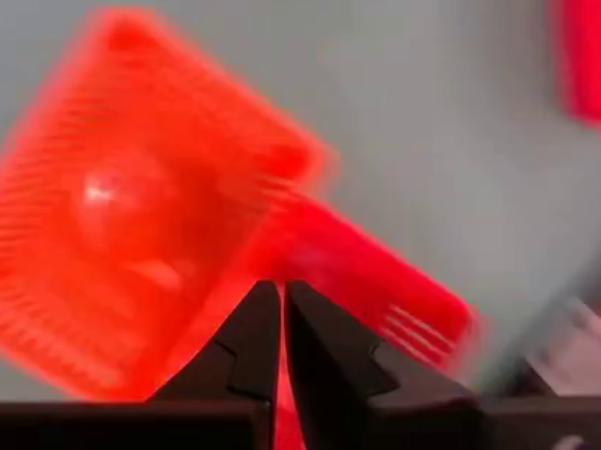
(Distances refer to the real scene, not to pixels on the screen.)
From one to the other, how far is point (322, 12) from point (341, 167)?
8.7 cm

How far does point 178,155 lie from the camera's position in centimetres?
24.4

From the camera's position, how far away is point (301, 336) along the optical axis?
0.272 ft

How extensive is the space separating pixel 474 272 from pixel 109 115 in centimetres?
22.7

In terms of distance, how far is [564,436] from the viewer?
3.8 cm

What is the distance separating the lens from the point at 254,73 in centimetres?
26.3

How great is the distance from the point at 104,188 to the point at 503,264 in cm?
23.5

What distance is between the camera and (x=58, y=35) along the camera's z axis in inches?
9.49

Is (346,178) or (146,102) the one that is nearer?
(146,102)

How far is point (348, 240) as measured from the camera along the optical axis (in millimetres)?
234

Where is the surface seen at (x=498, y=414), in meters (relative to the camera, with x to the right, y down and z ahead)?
(0.014, 0.014, 0.036)

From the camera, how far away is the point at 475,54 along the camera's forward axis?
28.7 cm

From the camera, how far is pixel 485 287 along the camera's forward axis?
29.8 cm

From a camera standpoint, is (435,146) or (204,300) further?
(435,146)

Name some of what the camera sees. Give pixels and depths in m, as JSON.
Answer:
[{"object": "orange basket", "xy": [110, 214], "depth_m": 0.239}]

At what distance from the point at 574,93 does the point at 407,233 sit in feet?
0.416

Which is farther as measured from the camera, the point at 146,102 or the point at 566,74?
the point at 566,74

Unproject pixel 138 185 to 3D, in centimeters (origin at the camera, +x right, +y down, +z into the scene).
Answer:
(-8.6, -2.1, 24.1)
